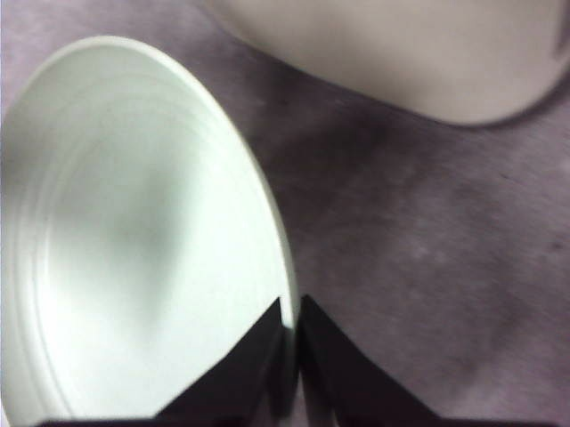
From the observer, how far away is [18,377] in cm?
19.8

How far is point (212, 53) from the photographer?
13.19 inches

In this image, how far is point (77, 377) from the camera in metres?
0.186

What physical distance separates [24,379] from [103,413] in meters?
0.053

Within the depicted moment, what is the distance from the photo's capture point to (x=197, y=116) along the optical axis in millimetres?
132

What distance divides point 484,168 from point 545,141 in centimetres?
3.2

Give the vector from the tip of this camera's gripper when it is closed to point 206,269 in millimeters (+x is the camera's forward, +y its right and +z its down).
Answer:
(20, -32, -9)

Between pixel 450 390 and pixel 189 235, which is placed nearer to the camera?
pixel 189 235

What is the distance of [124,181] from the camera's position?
6.86 inches

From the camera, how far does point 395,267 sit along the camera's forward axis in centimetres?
22.8

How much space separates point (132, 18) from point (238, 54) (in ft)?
0.509

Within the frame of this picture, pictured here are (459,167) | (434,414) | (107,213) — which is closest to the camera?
(434,414)

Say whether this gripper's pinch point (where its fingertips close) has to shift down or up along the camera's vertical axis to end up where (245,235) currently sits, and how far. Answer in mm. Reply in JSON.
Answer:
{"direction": "up", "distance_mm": 22}

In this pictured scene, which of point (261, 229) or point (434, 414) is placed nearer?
point (434, 414)

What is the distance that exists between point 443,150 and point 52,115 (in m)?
0.199

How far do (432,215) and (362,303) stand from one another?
64 millimetres

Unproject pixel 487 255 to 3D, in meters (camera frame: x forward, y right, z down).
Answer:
(0.211, 0.102, 0.023)

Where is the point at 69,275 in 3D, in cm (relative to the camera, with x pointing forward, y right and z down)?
(19.3, -10.6, 3.0)

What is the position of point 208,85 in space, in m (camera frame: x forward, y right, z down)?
(0.326, -0.067, -0.102)

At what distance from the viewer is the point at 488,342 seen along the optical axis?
201mm

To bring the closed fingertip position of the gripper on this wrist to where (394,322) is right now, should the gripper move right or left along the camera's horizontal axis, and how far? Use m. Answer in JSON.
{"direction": "right", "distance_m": 0.056}

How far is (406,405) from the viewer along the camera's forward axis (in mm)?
68

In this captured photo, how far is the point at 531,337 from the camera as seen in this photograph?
19.4 cm

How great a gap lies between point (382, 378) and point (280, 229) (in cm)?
5.4

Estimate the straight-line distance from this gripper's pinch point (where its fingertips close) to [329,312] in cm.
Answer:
12.1

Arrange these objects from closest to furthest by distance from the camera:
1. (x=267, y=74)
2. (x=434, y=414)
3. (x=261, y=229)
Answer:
1. (x=434, y=414)
2. (x=261, y=229)
3. (x=267, y=74)
